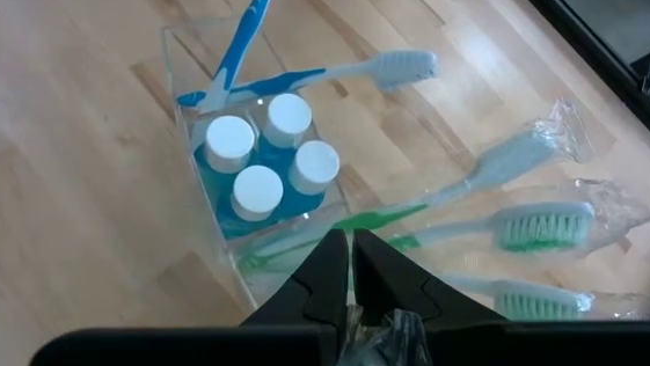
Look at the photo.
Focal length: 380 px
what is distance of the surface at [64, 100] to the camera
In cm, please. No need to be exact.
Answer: 25
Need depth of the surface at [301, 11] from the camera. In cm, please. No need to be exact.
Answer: 33
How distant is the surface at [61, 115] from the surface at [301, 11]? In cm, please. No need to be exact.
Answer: 21
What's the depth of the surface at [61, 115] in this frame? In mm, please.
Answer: 249
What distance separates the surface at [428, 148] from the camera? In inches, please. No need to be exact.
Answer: 13
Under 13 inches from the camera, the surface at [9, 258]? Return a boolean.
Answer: true
